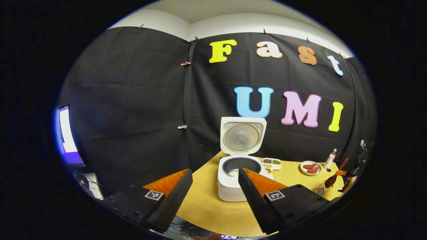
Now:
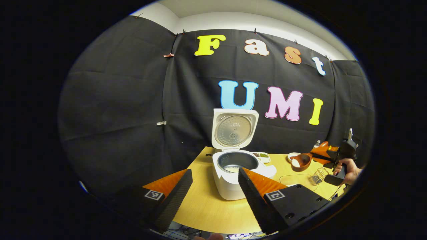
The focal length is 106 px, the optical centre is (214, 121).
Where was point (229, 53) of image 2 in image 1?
[242, 58]
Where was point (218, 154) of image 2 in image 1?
[225, 158]
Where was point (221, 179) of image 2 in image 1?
[218, 181]
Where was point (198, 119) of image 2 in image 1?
[216, 124]
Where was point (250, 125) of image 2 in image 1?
[258, 133]
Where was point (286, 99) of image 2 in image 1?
[303, 104]
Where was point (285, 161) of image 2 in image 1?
[297, 169]
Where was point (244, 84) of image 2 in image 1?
[259, 89]
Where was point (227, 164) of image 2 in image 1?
[233, 168]
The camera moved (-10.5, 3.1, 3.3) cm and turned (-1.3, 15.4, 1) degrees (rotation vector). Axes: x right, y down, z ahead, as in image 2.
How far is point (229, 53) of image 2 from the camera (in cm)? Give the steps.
In image 1: (242, 58)
Lens distortion: too large to triangulate
Estimated depth ≈ 75.6 cm
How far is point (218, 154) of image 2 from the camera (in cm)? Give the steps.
In image 1: (225, 158)
Lens distortion: too large to triangulate
Estimated depth ≈ 54.9 cm
